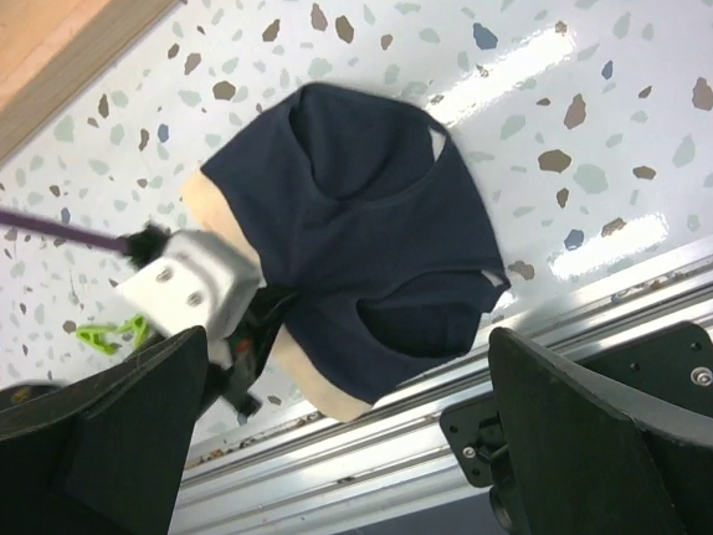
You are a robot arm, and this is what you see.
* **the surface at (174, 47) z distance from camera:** 416 mm
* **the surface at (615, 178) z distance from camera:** 337 mm
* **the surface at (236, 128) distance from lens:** 413 mm
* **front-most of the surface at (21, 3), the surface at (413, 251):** the surface at (413, 251)
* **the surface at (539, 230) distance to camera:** 357 mm
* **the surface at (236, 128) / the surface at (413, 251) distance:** 181 mm
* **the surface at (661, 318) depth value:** 343 mm
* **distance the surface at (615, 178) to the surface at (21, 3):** 528 mm
